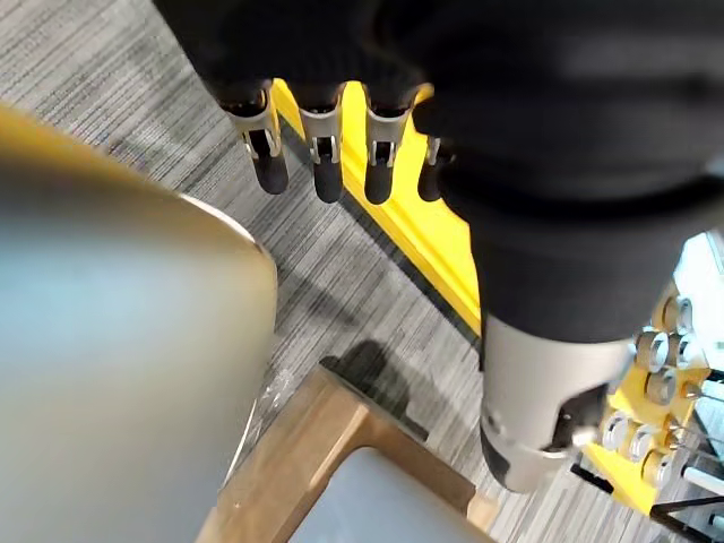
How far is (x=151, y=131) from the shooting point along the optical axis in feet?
1.80

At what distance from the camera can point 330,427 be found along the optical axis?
52.7 cm

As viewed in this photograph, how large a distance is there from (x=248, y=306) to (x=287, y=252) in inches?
20.90

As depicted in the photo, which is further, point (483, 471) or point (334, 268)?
point (483, 471)

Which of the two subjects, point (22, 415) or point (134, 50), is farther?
point (134, 50)

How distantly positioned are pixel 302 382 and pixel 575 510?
3.444 feet

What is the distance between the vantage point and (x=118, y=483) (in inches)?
4.02

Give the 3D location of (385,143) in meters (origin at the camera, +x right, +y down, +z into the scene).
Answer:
(0.006, -0.056, 0.140)

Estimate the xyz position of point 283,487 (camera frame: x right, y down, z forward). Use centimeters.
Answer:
(-13.6, 32.3, 52.9)

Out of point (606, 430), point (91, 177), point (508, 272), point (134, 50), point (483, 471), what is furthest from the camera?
point (483, 471)

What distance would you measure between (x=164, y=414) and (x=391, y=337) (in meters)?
0.67

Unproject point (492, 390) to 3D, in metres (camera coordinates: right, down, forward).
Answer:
(0.035, 0.032, 0.097)

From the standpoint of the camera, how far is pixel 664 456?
831 mm

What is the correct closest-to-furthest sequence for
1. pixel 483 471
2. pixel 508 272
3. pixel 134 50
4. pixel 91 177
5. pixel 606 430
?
1. pixel 508 272
2. pixel 91 177
3. pixel 134 50
4. pixel 606 430
5. pixel 483 471

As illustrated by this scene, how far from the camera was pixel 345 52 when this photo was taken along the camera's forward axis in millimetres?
73

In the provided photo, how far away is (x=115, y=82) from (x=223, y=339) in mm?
619

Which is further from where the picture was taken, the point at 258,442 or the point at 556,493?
the point at 556,493

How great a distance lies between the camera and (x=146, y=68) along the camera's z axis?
0.54m

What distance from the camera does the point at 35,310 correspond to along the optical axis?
0.246ft

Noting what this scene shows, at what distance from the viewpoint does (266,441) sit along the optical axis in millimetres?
613

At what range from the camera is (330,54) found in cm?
7.5

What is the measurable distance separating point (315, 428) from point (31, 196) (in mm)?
543
